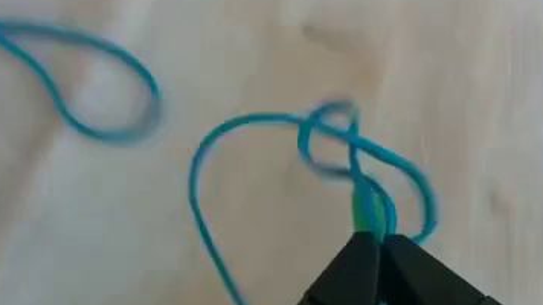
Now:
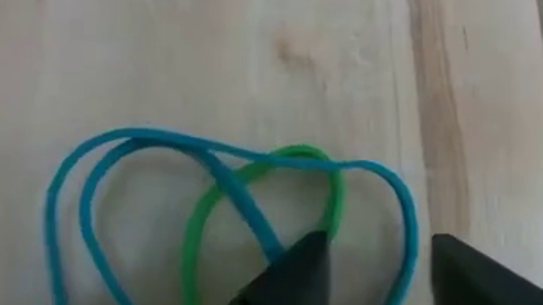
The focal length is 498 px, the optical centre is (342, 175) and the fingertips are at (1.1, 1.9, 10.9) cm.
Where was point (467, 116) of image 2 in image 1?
out of view
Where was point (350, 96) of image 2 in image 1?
[526, 237]
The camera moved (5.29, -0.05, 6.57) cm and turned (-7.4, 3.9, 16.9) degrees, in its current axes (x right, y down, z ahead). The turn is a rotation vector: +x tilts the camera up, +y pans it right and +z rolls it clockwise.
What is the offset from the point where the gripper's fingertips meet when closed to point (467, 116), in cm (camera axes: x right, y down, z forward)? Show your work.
In image 1: out of view, so can't triangulate
Depth: about 12.8 cm
Right of the camera = (x - centre x) * depth / focal length = (467 - 342) * 12.8 / 498 = 3.2 cm
Down from the camera = (y - centre y) * depth / focal length = (116 - 175) * 12.8 / 498 = -1.5 cm
From the fingertips = (right, down, depth) - fingertips = (3.2, -1.5, 12.8) - (1.1, 1.9, 10.9) = (2.1, -3.4, 1.9) cm
Between the fingers? no
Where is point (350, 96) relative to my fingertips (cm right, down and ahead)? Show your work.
In image 1: (526, 237)
Lens distortion: small
With the camera's turn undone = (526, 237) rotated by (7.4, -3.9, -16.9) degrees = (489, 123)
Parallax in x = 489 - 350 = 139 px
Pixels from centre = 489 - 342 = 147 px
Depth = (focal length * move right - pixels from centre * move ahead) / parallax = (498 * 5.29 - 147 * 6.57) / 139 = (2634.42 - 965.79) / 139 = 1668.63 / 139 = 12.0 cm
Right of the camera = (x - centre x) * depth / focal length = (350 - 342) * 12.0 / 498 = 0.2 cm
Down from the camera = (y - centre y) * depth / focal length = (96 - 175) * 12.0 / 498 = -1.9 cm
From the fingertips = (right, down, depth) - fingertips = (0.2, -1.9, 12.0) - (1.1, 1.9, 10.9) = (-0.9, -3.8, 1.1) cm
Between the fingers? no
